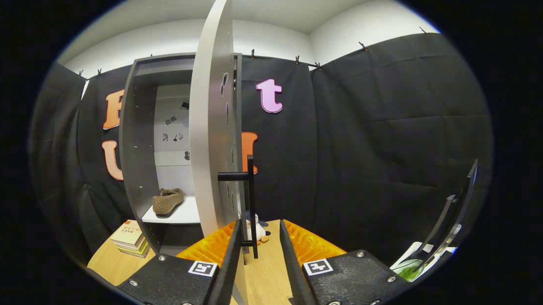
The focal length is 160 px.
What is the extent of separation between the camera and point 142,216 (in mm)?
103

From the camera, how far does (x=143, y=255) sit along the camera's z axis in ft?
0.349

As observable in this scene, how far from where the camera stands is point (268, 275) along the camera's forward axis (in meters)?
0.117

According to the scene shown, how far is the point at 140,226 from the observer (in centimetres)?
9.6
